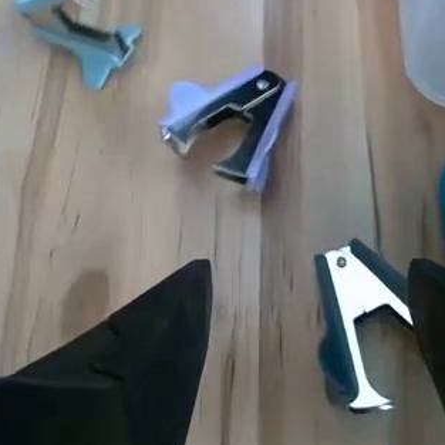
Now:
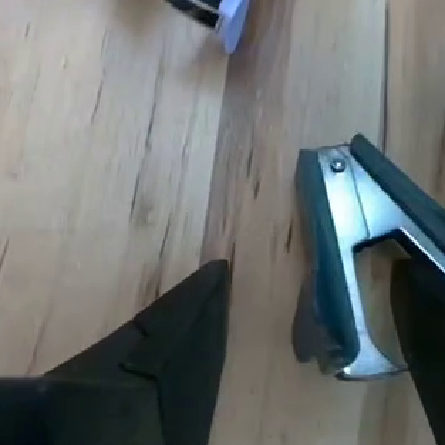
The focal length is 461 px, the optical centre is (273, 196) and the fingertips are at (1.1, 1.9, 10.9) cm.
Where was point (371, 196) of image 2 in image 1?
[367, 281]
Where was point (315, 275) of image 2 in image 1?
[326, 338]
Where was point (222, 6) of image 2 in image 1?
[248, 171]
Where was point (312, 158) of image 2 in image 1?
[322, 259]
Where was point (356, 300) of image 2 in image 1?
[356, 354]
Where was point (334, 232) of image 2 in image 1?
[339, 308]
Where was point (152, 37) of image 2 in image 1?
[209, 187]
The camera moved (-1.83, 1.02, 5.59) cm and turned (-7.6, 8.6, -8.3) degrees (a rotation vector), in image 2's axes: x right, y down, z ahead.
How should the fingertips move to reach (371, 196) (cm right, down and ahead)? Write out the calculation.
In image 1: (367, 281)
Lens distortion: small
With the camera's turn undone = (367, 281) rotated by (7.6, -8.6, 8.3) degrees = (287, 225)
Parallax in x = 287 − 371 = -84 px
Pixels from centre = 287 − 273 = 14 px
Depth = (focal length × move right − pixels from centre × move ahead) / parallax = (461 × (-1.83) − 14 × 5.59) / (-84) = (-843.63 − 78.26) / (-84) = -921.89 / (-84) = 11.0 cm
Right of the camera = (x − centre x) × depth / focal length = (371 − 273) × 11.0 / 461 = 2.3 cm
Down from the camera = (y − centre y) × depth / focal length = (196 − 196) × 11.0 / 461 = 0.0 cm
From the fingertips = (right, down, depth) − fingertips = (2.3, 0.0, 11.0) − (1.1, 1.9, 10.9) = (1.2, -1.9, 0.1) cm
Is that point where the fingertips would close? maybe
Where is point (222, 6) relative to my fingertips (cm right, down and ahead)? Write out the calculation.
In image 1: (248, 171)
Lens distortion: small
With the camera's turn undone = (248, 171) rotated by (7.6, -8.6, 8.3) degrees = (185, 99)
Parallax in y = 99 − 6 = 93 px
Pixels from centre = 99 − 196 = -97 px
Depth = (focal length × move down − pixels from centre × move ahead) / parallax = (461 × 1.02 − (-97) × 5.59) / 93 = (470.22 − (-542.23)) / 93 = 1012.45 / 93 = 10.9 cm
Right of the camera = (x − centre x) × depth / focal length = (222 − 273) × 10.9 / 461 = -1.2 cm
Down from the camera = (y − centre y) × depth / focal length = (6 − 196) × 10.9 / 461 = -4.5 cm
From the fingertips = (right, down, depth) − fingertips = (-1.2, -4.5, 10.9) − (1.1, 1.9, 10.9) = (-2.3, -6.4, 0.0) cm
Is that point where the fingertips would close? no
